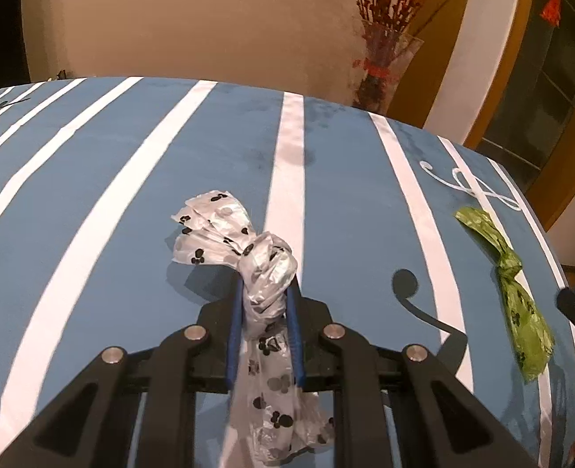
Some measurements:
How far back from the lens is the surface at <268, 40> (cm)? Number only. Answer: 62.8
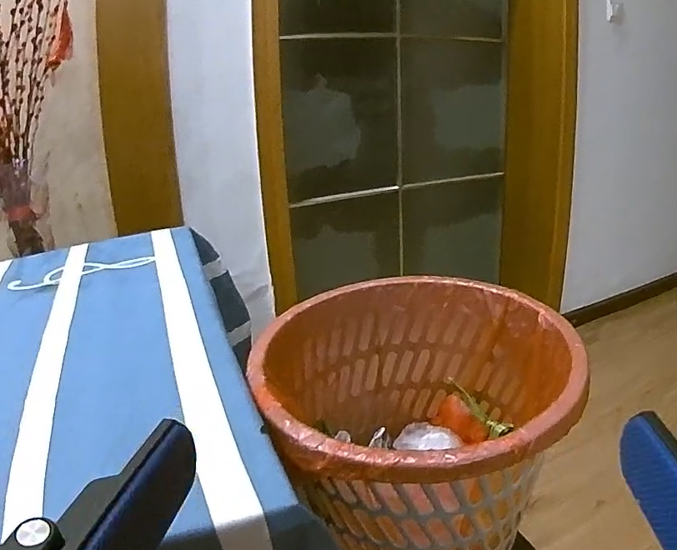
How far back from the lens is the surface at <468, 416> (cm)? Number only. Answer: 50.2
